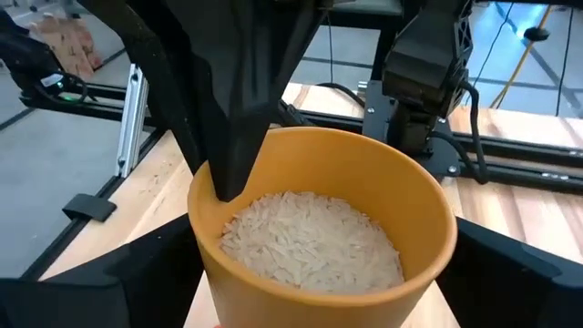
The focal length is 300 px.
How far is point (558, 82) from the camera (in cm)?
230.3
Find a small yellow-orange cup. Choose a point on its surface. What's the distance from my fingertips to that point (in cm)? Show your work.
Where the fingertips would meet: at (319, 217), depth ≈ 10.9 cm
Small yellow-orange cup: at (318, 238), depth ≈ 10.9 cm
Ahead = object depth - fingertip depth = 10.9 - 10.9 = 0.0 cm
Right of the fingertips ≈ 0.0 cm
Down from the fingertips ≈ 0.8 cm
Total distance = sqrt(ahead^2 + right^2 + down^2) = sqrt(0.0^2 + 0.0^2 + 0.8^2) = 0.8 cm
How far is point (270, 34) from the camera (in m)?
0.087
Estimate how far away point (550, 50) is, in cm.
269.3
